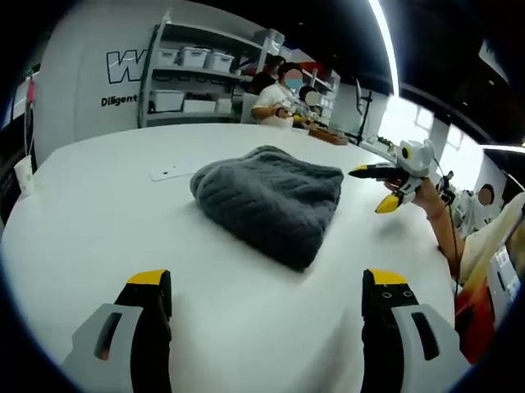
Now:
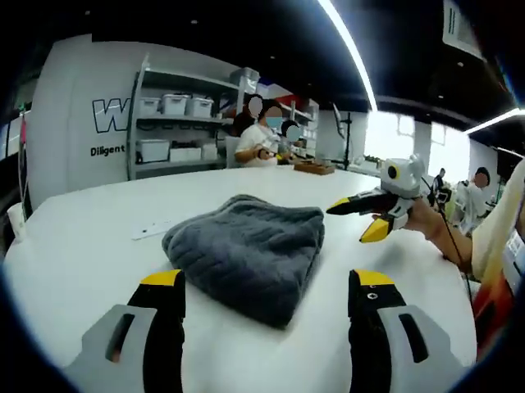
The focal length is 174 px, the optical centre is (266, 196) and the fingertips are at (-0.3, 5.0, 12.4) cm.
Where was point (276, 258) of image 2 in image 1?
[301, 206]
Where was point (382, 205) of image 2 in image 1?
[396, 176]
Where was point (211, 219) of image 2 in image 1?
[240, 164]
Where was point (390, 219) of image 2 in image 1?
[400, 196]
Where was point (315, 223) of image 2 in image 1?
[336, 182]
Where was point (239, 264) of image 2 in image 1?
[272, 205]
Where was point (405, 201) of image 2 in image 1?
[415, 180]
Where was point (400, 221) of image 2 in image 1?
[408, 198]
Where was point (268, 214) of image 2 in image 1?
[293, 166]
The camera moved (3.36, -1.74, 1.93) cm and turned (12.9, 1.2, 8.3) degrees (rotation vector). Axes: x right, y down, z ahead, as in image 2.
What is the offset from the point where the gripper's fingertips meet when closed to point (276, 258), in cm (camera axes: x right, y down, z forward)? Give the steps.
Same point in image 1: (301, 206)
Lens distortion: small
Corrected for the turn = (301, 206) rotated by (-12.9, -1.2, -8.3) degrees = (302, 241)
Disparity in x = 302 - 276 = 26 px
Pixels from centre = 302 - 266 = 36 px
Depth = (focal length × move right - pixels from centre × move ahead) / disparity = (174 × 3.36 - 36 × 1.93) / 26 = (584.64 - 69.48) / 26 = 515.16 / 26 = 19.8 cm
Right of the camera ≈ 1.3 cm
Down from the camera ≈ 7.4 cm
Offset = (right, down, depth) - fingertips = (1.3, 7.4, 19.8) - (-0.3, 5.0, 12.4) = (1.6, 2.4, 7.4) cm
Between the fingers? no
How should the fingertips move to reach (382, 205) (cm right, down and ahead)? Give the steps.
Same point in image 1: (396, 176)
Lens distortion: too large to triangulate
Depth ≈ 24.7 cm
Right of the camera ≈ 19.7 cm
Down from the camera ≈ 1.6 cm
Offset = (right, down, depth) - fingertips = (19.7, 1.6, 24.7) - (-0.3, 5.0, 12.4) = (20.0, -3.4, 12.3) cm
Between the fingers? no
